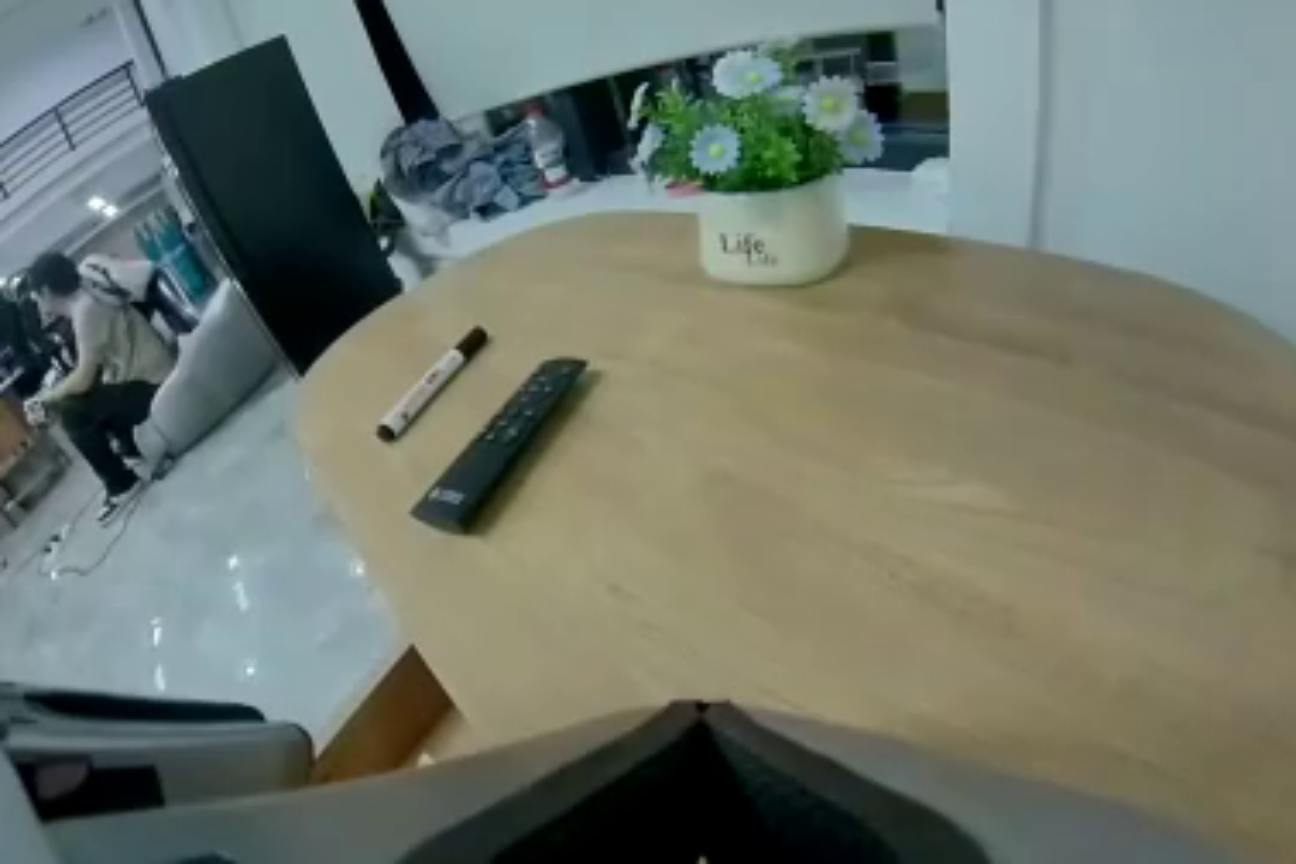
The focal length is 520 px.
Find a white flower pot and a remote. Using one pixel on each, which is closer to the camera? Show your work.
White flower pot: pixel (759, 238), depth ≈ 38.7 cm
Remote: pixel (485, 464), depth ≈ 29.1 cm
Compare the depths: 29.1 < 38.7
Closer: remote
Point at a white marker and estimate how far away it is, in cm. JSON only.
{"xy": [447, 365], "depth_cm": 41.9}
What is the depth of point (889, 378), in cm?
30.0
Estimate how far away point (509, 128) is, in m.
1.261
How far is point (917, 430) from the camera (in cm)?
26.3
